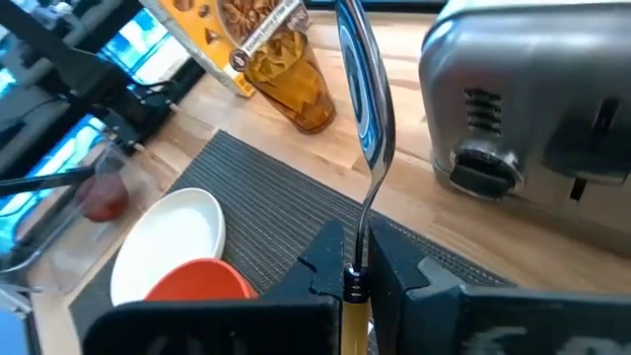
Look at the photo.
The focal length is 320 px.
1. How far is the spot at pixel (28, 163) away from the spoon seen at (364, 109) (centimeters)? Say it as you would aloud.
One hundred six centimetres
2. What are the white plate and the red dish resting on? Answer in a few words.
A dark ribbed mat
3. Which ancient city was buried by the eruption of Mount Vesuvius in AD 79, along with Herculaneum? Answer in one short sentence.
The city was Pompeii.
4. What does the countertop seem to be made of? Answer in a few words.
Light-coloured wood
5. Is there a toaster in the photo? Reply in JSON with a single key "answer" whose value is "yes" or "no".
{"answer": "yes"}
